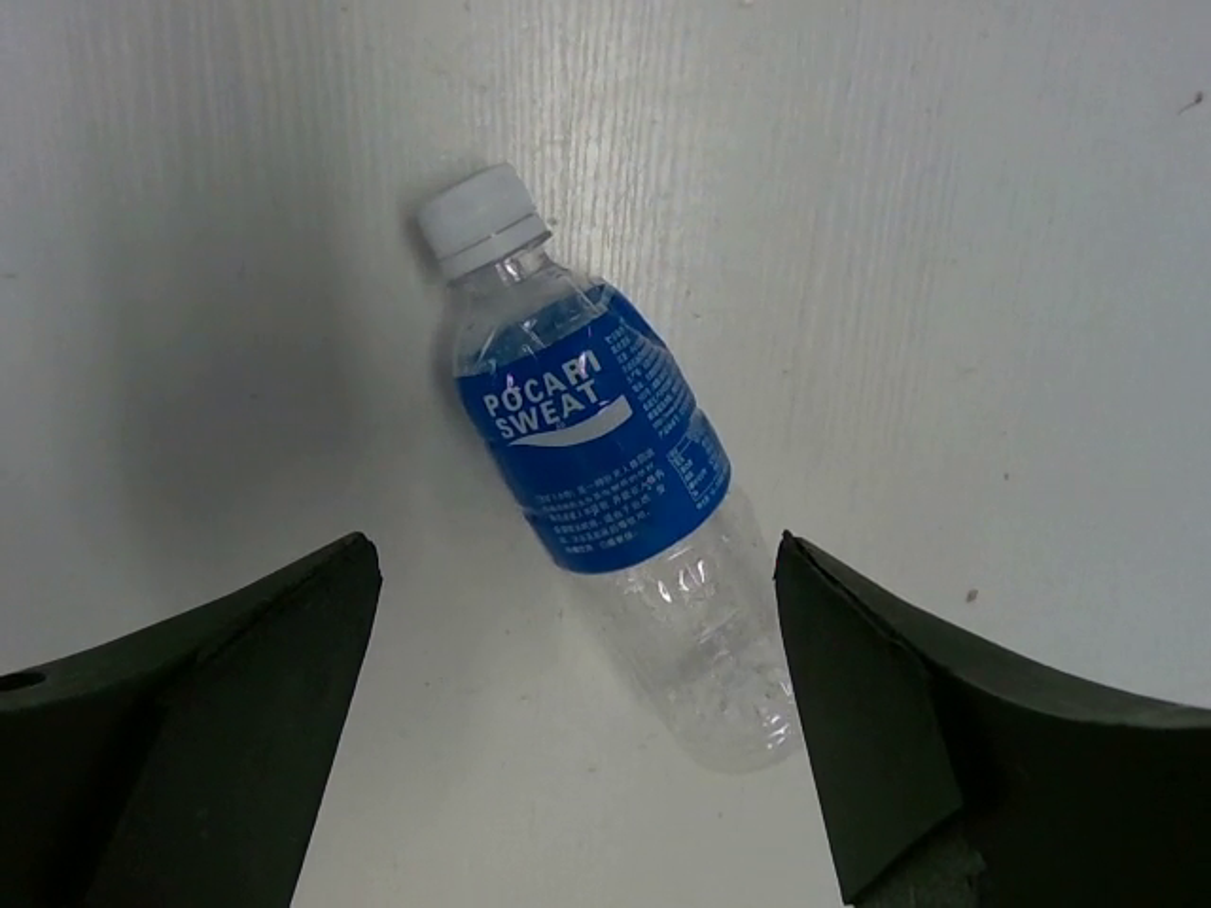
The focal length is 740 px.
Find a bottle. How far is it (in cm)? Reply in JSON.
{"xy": [578, 398], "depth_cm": 19.8}
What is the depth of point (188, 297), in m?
0.223
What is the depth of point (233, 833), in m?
0.092
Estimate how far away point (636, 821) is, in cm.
32.7
